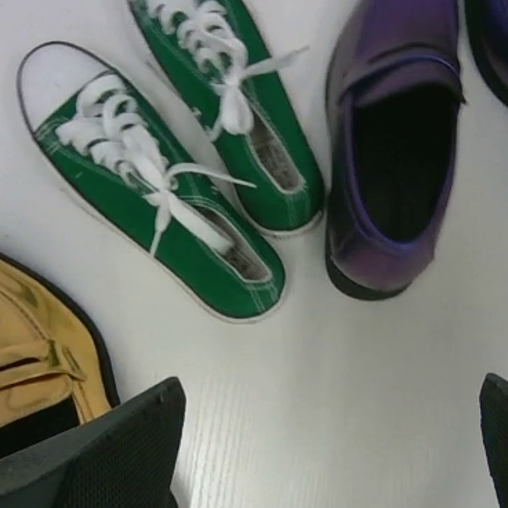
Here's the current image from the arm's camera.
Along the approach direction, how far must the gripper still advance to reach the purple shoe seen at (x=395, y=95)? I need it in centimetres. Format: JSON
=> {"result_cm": 26.2}
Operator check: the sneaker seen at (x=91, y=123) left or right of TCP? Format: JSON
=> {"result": "left"}
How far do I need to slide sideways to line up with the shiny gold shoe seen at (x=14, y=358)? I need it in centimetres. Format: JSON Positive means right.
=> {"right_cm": -19.5}
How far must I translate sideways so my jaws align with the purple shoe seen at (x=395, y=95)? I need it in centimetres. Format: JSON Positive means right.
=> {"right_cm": 4.3}
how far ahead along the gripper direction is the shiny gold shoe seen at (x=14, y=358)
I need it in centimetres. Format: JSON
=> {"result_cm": 11.2}
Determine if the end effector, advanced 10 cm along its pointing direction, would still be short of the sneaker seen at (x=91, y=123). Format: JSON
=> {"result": true}
